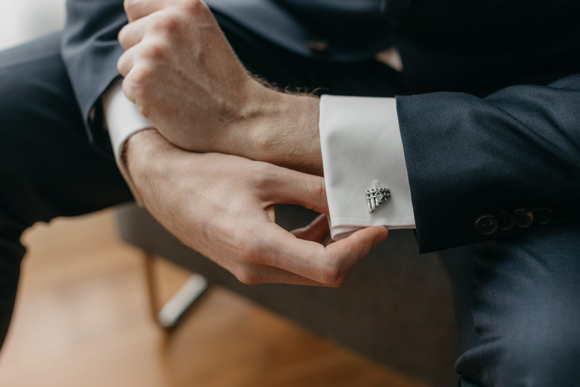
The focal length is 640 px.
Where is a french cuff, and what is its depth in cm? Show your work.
Location: (363, 163)
Edges: (352, 97), (373, 225)
Apparent size = sqrt((373 - 352)^2 + (225 - 97)^2) = 130 px
Physical size ≈ 10.0 cm
Depth = focal length * physical size / apparent size = 640 * 10.0 / 130 = 49.2 cm
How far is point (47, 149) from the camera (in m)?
0.58
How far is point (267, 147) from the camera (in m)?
0.53
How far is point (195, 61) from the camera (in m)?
0.53
